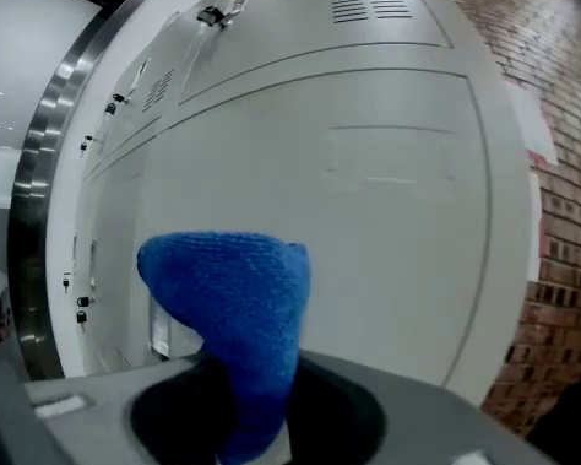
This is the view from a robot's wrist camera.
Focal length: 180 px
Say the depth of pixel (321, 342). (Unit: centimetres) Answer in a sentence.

That's 9.6 cm.

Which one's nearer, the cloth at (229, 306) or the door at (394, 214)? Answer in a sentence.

Pretty sure it's the cloth.

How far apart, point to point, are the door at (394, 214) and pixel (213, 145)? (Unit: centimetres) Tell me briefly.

Close to 14.5 cm.

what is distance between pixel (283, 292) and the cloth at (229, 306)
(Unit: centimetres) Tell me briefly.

roughly 2.1 cm

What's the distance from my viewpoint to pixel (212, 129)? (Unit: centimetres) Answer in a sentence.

That's 14.9 cm.

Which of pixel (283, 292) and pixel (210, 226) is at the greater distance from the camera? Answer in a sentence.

Pixel (210, 226) is farther.

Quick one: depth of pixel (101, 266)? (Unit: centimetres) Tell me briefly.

Estimated at 22.4 cm.

